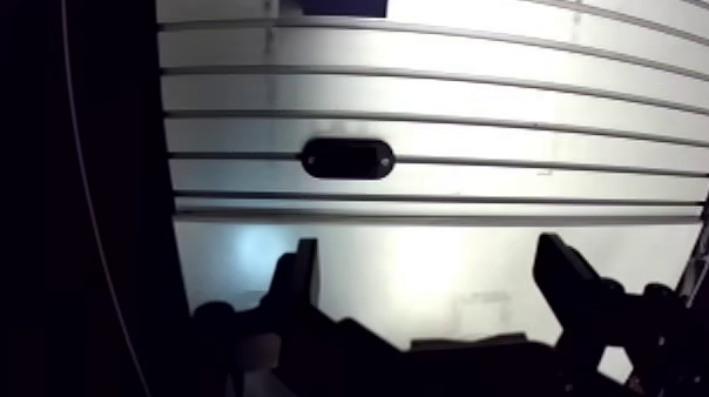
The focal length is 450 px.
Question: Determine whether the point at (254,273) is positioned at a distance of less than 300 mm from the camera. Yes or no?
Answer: no

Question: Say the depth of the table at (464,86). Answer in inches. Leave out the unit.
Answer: 18.8

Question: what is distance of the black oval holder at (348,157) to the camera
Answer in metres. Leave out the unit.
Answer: 0.497

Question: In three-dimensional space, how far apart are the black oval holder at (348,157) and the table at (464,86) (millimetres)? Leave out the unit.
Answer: 152

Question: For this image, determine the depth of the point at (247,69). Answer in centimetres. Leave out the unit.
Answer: 45.9

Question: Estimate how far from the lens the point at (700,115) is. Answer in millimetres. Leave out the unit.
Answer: 503

